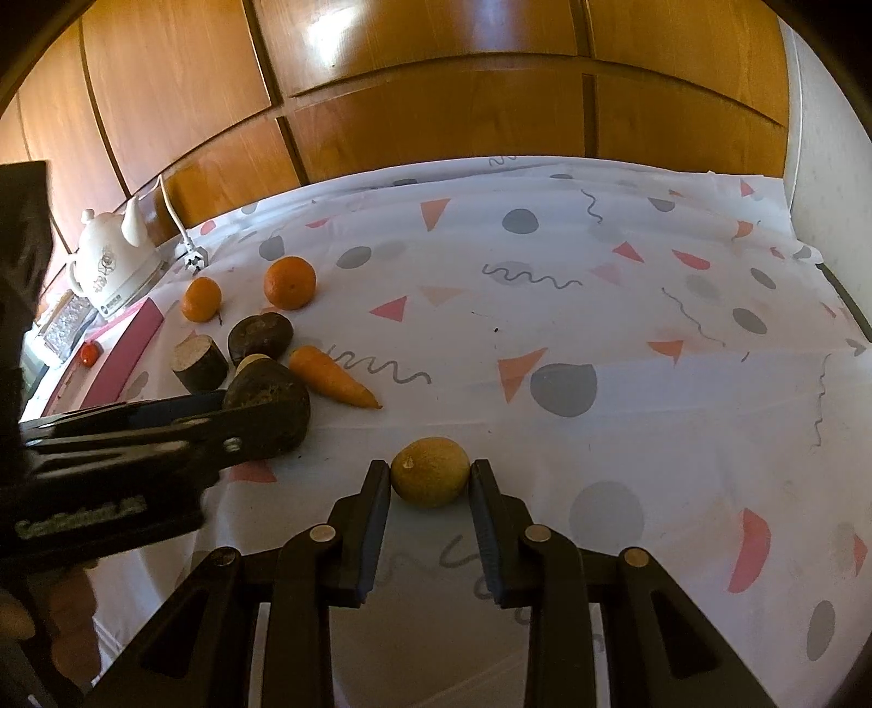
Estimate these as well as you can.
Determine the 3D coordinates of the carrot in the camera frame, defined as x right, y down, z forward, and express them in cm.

[-5.2, -0.2, 15.8]

